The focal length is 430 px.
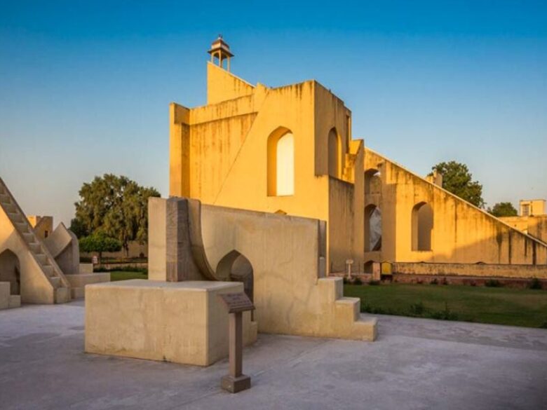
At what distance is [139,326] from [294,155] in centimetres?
1463

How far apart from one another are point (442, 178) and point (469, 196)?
314cm

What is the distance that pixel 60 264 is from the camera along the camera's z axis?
1383 cm

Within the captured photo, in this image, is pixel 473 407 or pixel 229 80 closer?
pixel 473 407

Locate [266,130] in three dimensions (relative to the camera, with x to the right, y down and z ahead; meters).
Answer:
(-0.33, -3.68, 20.98)

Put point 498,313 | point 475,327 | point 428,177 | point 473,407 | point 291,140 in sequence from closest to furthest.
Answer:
point 473,407, point 475,327, point 498,313, point 291,140, point 428,177

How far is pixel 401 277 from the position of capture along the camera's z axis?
17.9 m

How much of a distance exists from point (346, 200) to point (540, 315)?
1147 cm

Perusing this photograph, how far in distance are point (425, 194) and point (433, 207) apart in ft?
2.72

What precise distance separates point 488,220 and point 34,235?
66.8ft

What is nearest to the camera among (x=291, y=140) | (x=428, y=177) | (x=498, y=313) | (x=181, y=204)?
(x=181, y=204)

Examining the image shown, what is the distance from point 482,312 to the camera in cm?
1068

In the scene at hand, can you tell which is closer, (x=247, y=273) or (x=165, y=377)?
(x=165, y=377)

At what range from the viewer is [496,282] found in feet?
53.4

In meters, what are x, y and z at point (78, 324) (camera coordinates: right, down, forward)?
(-4.03, 2.47, 8.70)

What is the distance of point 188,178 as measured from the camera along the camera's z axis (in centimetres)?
2472

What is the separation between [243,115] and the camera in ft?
74.4

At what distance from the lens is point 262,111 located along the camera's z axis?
69.6 ft

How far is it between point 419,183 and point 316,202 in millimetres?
7800

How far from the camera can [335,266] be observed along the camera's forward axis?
66.0ft

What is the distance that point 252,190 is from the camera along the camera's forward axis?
2140 cm

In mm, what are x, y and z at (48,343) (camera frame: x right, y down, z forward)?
(-3746, 2312, 7025)

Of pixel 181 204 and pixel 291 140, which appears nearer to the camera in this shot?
pixel 181 204
